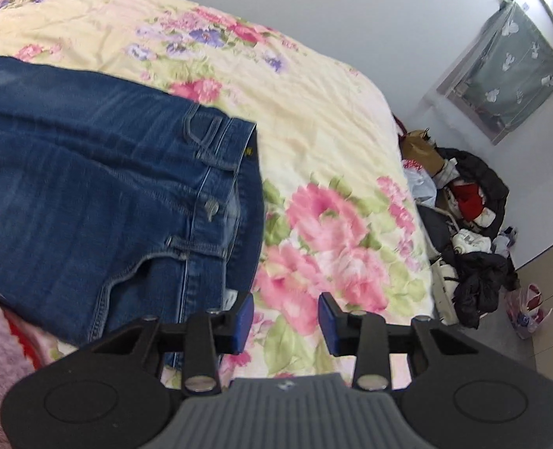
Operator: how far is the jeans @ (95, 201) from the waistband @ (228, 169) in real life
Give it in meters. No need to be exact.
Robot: 0.18 m
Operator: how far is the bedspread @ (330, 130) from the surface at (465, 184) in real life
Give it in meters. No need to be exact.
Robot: 1.74 m
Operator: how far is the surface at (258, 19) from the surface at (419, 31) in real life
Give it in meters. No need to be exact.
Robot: 1.08 m
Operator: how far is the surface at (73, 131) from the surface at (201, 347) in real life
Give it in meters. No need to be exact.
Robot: 0.38 m
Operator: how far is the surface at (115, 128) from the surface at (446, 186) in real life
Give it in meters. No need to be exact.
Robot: 2.13 m
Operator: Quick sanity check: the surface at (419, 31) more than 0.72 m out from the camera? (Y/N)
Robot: Y
